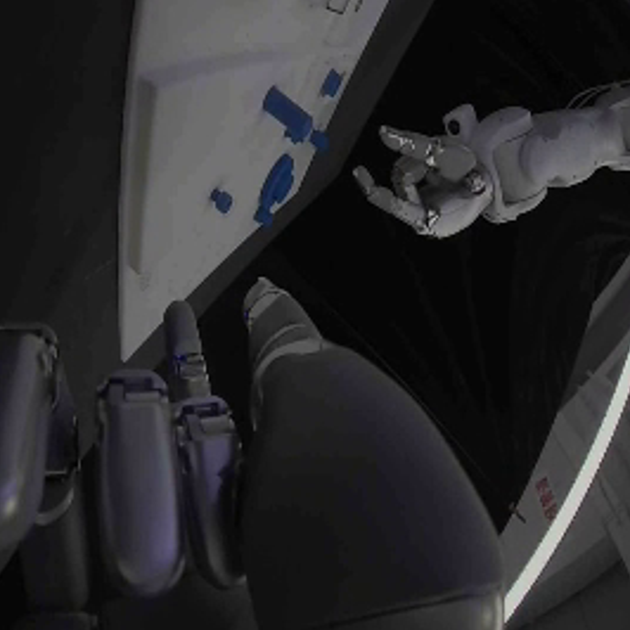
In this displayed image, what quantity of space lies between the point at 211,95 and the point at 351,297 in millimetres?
888

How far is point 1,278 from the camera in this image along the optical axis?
98mm

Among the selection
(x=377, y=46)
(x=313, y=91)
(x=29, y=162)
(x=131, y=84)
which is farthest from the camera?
(x=377, y=46)

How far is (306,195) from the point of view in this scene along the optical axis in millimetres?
705

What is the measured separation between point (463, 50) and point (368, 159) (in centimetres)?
44.5

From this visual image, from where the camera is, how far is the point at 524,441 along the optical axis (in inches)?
43.83

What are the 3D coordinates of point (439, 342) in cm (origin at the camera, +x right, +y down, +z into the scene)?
(42.8, 6.6, 106.3)

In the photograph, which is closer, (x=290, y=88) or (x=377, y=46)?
(x=290, y=88)

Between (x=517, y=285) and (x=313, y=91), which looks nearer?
(x=313, y=91)

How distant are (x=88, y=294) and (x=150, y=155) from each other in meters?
0.092

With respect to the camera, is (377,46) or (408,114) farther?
(408,114)

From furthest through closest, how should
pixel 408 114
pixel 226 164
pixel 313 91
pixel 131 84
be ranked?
pixel 408 114, pixel 313 91, pixel 226 164, pixel 131 84

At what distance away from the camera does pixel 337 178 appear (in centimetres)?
100.5

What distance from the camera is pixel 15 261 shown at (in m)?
0.104

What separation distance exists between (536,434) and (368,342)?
816 mm

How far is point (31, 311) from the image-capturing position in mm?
128

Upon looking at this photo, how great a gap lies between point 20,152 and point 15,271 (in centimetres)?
4.9

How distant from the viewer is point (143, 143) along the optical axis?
13.2cm

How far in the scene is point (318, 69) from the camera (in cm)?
30.1

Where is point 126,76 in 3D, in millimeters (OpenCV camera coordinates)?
(-80, -90, 116)

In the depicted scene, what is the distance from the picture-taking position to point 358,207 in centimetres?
101.9

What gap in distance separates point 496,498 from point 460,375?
0.453 meters

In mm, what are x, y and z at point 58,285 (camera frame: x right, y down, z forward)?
(-141, -18, 140)
